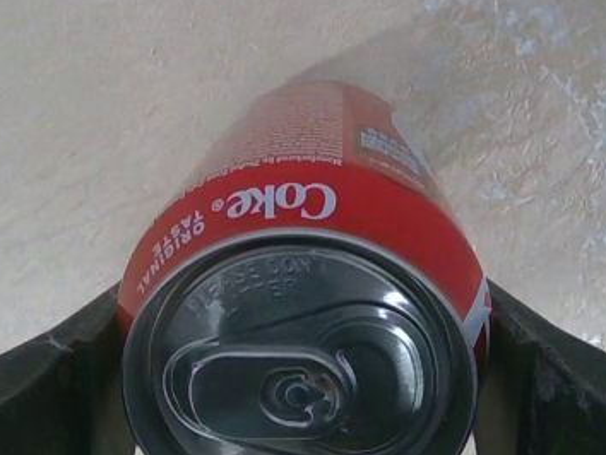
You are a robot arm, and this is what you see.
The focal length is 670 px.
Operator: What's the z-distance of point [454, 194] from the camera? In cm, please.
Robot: It's 21.5 centimetres away.
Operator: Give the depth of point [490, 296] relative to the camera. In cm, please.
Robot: 12.0 centimetres, roughly.
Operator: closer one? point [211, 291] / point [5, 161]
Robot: That would be point [211, 291].
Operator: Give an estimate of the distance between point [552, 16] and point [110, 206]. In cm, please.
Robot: It comes to 15.2 centimetres.
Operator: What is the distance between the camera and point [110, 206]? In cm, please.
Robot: Its depth is about 21.9 centimetres.
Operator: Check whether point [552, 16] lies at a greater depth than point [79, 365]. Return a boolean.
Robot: True
